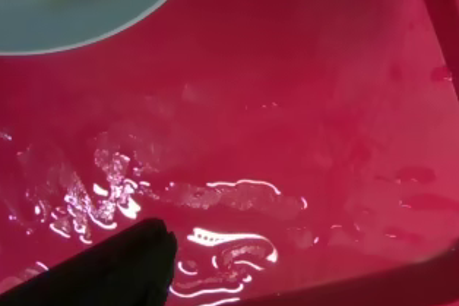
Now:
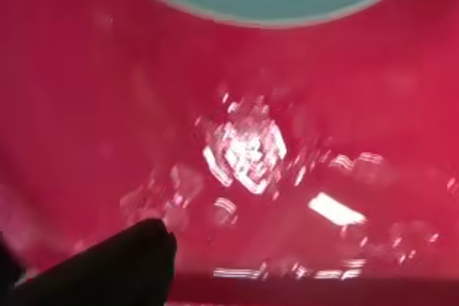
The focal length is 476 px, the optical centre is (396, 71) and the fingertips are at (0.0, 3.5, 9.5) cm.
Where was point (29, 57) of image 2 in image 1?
out of view
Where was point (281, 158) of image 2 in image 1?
[90, 198]
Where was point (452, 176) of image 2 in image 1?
[274, 187]
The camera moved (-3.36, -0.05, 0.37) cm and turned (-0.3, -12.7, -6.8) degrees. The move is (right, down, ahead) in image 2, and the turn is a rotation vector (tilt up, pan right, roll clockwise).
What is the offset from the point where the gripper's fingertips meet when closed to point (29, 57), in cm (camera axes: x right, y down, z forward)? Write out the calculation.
In image 1: out of view, so can't triangulate
Estimated depth ≈ 24.4 cm
Right of the camera ≈ -19.0 cm
Down from the camera ≈ -0.7 cm
From the fingertips = (right, down, depth) − fingertips = (-19.0, -0.7, 24.4) − (0.0, 3.5, 9.5) = (-19.0, -4.2, 14.9) cm
If I closed now, would that point be between the fingertips? no
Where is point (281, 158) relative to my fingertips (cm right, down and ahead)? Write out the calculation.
In image 1: (90, 198)
Lens distortion: small
Without the rotation = (90, 198) rotated by (0.3, 12.7, 6.8) degrees = (212, 155)
Parallax in x = 212 − 281 = -69 px
Pixels from centre = 212 − 396 = -184 px
Depth = (focal length × move right − pixels from centre × move ahead) ÷ parallax = (476 × (-3.36) − (-184) × 0.37) ÷ (-69) = (-1599.36 − (-68.08)) ÷ (-69) = -1531.28 ÷ (-69) = 22.2 cm
Right of the camera = (x − centre x) × depth ÷ focal length = (281 − 396) × 22.2 ÷ 476 = -5.4 cm
Down from the camera = (y − centre y) × depth ÷ focal length = (158 − 71) × 22.2 ÷ 476 = 4.1 cm
From the fingertips = (right, down, depth) − fingertips = (-5.4, 4.1, 22.2) − (0.0, 3.5, 9.5) = (-5.4, 0.6, 12.7) cm
If I closed now, would that point be between the fingertips? no
